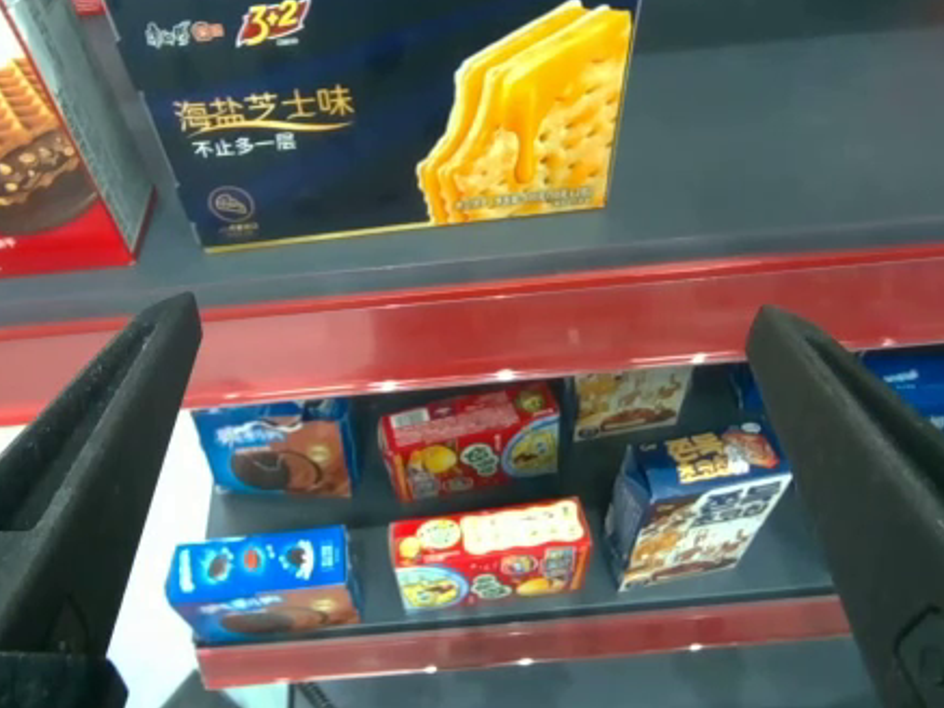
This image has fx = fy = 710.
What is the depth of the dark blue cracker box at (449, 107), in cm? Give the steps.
Actual size ~ 15.4 cm
Endpoints: (145, 107), (621, 107)
Apparent size = 621 - 145 = 476 px
Depth = focal length * actual size / apparent size = 710 * 15.4 / 476 = 23.0 cm
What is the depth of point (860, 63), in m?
0.316
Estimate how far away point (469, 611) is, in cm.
54.0
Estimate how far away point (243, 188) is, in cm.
24.8
